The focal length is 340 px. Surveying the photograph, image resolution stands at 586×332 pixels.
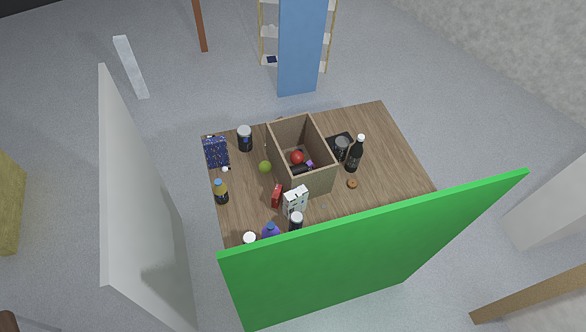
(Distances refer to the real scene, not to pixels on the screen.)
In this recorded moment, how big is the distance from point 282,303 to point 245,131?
31.46 inches

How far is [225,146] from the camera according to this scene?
1.459 metres

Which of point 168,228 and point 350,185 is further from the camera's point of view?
point 168,228

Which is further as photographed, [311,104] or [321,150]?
[311,104]

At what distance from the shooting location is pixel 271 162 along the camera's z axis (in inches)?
61.86

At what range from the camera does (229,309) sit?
1985 millimetres

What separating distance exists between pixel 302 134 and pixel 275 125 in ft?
0.584

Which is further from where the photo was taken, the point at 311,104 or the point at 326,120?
the point at 311,104

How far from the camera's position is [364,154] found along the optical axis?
1.651 m

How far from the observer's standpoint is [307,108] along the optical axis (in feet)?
9.548

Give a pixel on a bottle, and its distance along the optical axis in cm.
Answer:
(220, 192), 136.3 cm

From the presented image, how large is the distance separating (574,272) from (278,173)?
1.235 metres

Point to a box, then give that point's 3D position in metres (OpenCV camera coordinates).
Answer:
[295,200], at (0.009, 0.136, 1.334)

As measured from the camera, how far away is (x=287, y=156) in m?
1.615

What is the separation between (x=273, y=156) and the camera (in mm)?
1476

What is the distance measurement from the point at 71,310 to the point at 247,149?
1.413 m

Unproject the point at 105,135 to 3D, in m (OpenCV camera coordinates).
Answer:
(-0.568, -0.093, 1.035)

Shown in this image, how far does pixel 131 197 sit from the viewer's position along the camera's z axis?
116.2 centimetres

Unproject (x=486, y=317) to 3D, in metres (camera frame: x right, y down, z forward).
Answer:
(1.072, 0.842, 1.898)
